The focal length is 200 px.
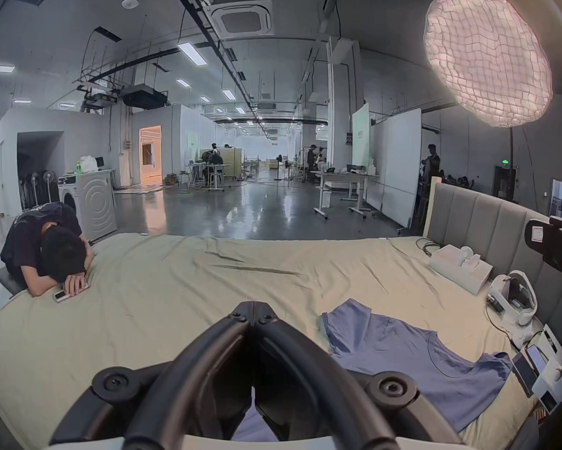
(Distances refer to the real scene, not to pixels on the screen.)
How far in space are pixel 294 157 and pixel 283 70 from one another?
10.974 ft

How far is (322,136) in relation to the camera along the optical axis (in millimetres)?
6992

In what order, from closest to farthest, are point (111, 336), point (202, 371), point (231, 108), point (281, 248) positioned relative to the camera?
point (202, 371), point (111, 336), point (281, 248), point (231, 108)

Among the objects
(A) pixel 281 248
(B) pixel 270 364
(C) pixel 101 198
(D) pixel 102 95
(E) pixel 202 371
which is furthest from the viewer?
(D) pixel 102 95

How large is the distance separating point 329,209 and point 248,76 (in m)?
6.048

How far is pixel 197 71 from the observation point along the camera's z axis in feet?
17.174

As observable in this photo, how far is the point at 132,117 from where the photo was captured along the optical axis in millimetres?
5547

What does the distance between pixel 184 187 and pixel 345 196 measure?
4.840 m

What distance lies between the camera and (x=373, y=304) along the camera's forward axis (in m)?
0.560

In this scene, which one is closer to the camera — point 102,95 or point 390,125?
point 390,125

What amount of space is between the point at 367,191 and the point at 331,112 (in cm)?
295.4

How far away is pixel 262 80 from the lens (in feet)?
20.805

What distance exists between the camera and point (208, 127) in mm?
6752

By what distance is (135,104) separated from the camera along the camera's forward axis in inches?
190.88

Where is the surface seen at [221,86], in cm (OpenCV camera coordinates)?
(-206.5, -508.2, 600.6)

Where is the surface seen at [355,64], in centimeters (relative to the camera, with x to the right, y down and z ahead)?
(253.8, -503.7, 481.4)

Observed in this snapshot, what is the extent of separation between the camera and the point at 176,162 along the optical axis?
6.287 m

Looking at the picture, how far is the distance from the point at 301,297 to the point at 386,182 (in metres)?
3.494

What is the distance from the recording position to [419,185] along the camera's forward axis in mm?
2523

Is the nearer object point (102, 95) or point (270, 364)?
point (270, 364)

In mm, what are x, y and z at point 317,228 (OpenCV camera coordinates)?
(511, 47, 2825)

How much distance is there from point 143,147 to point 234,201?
208.23 inches

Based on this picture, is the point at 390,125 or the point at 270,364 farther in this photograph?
the point at 390,125
